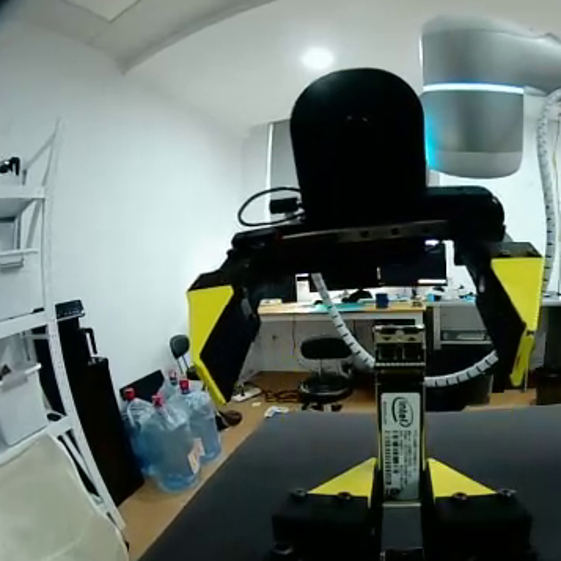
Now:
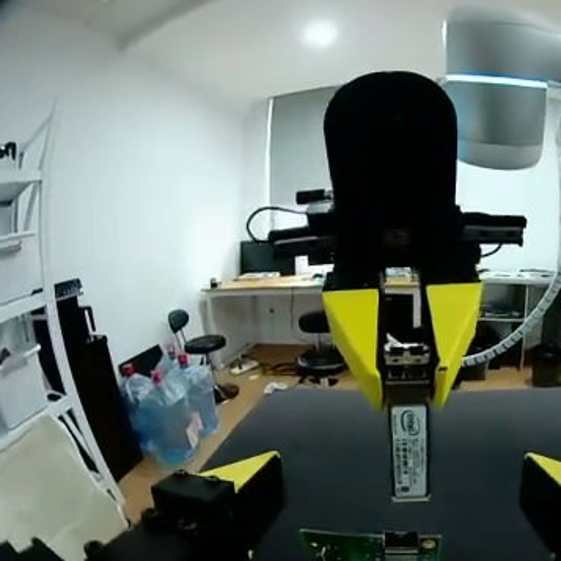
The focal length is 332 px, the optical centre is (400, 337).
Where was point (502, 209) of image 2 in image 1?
hidden
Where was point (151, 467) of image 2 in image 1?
[152, 492]
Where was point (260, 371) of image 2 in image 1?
[262, 398]
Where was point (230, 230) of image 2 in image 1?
hidden
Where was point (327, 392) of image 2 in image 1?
[329, 416]
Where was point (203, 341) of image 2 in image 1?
hidden
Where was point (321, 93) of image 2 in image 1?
hidden
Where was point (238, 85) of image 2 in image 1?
[237, 111]
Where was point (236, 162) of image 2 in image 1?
[237, 189]
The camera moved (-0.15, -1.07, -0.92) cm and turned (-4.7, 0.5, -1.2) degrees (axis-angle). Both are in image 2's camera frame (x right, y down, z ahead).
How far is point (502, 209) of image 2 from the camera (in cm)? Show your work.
In image 1: hidden, so can't triangulate
Depth ~ 261.1 cm
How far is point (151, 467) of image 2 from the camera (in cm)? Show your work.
In image 1: (152, 492)
Lens distortion: too large to triangulate
Depth ~ 128.6 cm
